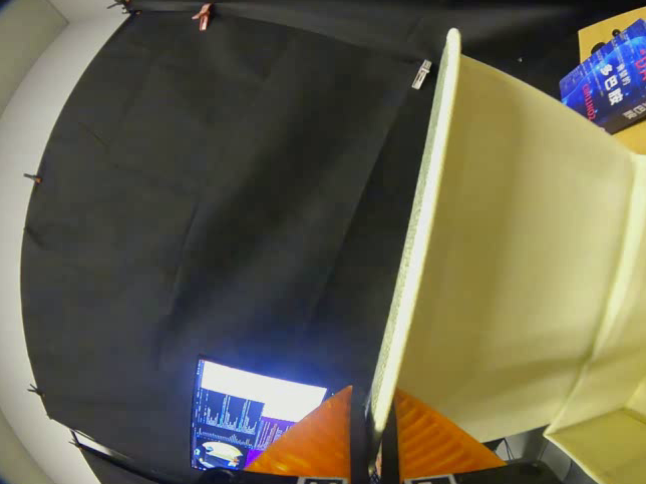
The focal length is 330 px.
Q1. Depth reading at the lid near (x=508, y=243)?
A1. About 15 cm from the camera.

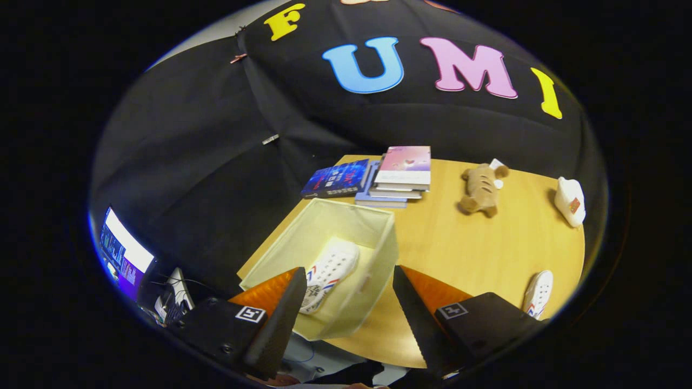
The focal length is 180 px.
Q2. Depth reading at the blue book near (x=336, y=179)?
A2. About 66 cm from the camera.

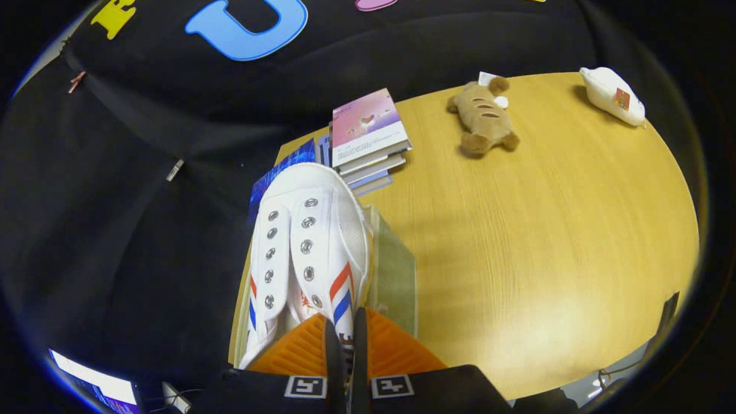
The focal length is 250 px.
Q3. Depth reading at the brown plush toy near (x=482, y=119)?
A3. About 43 cm from the camera.

